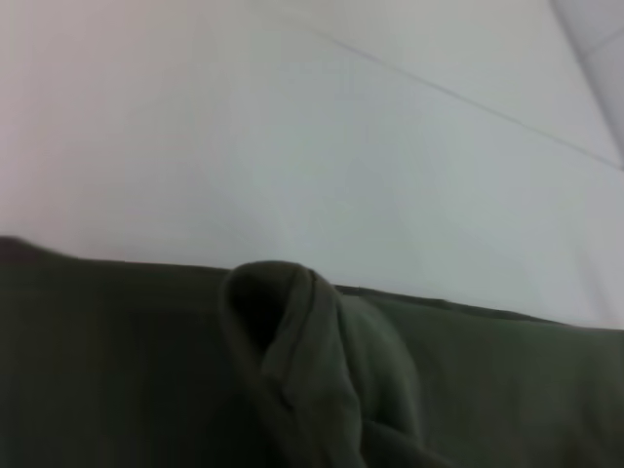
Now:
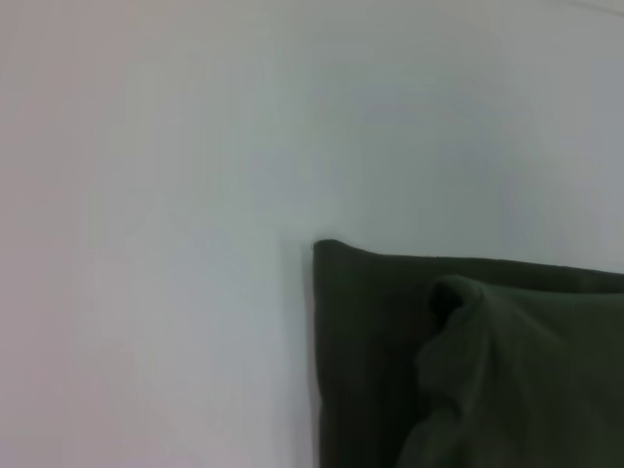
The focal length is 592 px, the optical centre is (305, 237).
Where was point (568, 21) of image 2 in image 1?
[294, 38]
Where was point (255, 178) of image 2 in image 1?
out of view
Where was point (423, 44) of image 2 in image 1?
[143, 28]
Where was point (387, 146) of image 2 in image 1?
[91, 128]
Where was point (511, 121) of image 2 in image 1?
[233, 122]
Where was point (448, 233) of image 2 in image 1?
[158, 230]
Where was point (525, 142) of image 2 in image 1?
[246, 145]
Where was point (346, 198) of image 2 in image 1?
[32, 181]
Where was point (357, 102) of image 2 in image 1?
[57, 74]
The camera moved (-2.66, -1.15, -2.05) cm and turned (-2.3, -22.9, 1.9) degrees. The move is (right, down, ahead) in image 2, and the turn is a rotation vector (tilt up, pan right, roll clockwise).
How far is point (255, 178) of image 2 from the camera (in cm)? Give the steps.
In image 1: out of view, so can't triangulate
Depth by eye ~ 25.8 cm
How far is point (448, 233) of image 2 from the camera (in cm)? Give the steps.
In image 1: (158, 230)
Lens distortion: small
Corrected for the turn = (158, 230) rotated by (2.3, 22.9, -1.9) degrees = (398, 207)
Shift in x = 398 - 448 = -50 px
Pixels from centre = 398 - 305 = 93 px
Depth = (focal length * move right - pixels from centre * move ahead) / shift = (592 * (-2.66) - 93 * (-2.05)) / (-50) = (-1574.72 - (-190.65)) / (-50) = -1384.07 / (-50) = 27.7 cm
